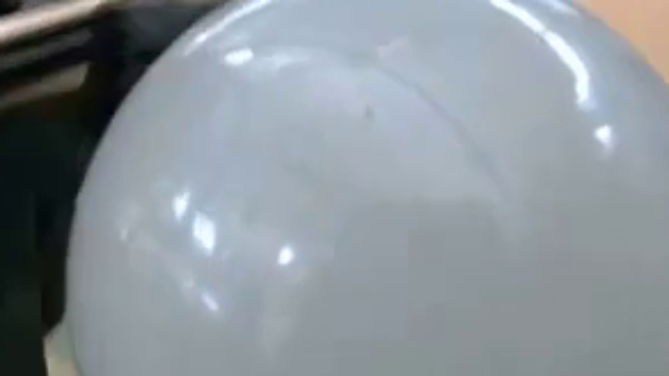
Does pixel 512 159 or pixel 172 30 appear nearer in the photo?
pixel 512 159

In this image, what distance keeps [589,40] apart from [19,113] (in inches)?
3.34

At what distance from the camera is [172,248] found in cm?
6.0

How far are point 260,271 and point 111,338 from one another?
16mm

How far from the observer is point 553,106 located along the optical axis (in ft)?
0.21

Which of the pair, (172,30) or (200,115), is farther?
(172,30)

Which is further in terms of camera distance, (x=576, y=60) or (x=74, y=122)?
(x=74, y=122)

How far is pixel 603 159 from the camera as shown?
0.06 m

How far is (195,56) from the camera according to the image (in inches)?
2.69

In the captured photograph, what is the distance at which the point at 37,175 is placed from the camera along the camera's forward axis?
112 mm

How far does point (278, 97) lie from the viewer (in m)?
0.06

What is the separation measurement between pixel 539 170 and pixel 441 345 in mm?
16

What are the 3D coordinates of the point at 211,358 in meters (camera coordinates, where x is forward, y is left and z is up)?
(0.058, 0.010, -0.014)

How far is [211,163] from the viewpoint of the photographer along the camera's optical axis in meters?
0.06

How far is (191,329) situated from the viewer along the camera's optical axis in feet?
0.19

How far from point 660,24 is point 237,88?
0.64 m

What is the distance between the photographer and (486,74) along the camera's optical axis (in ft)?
0.21

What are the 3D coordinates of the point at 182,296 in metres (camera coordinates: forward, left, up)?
(0.059, 0.012, -0.009)

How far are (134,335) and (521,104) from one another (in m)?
0.04

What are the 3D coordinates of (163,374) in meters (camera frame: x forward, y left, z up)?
(0.060, 0.014, -0.015)

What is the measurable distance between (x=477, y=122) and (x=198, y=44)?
0.086 ft
